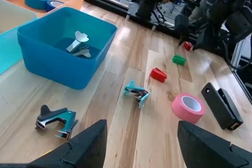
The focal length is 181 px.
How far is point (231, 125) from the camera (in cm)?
36.1
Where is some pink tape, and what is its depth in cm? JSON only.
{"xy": [189, 107], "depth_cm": 35.9}
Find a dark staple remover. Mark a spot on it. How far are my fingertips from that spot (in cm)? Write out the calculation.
Where the fingertips would meet: pixel (143, 131), depth: about 11.0 cm
Dark staple remover: pixel (56, 119), depth: about 23.7 cm
Forward = object depth - fingertip depth = 23.7 - 11.0 = 12.7 cm
Right of the fingertips: about -10.3 cm
Down from the fingertips: about 0.6 cm
Total distance = sqrt(forward^2 + right^2 + down^2) = sqrt(12.7^2 + (-10.3)^2 + 0.6^2) = 16.4 cm
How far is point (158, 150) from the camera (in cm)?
27.5
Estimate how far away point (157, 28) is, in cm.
69.5
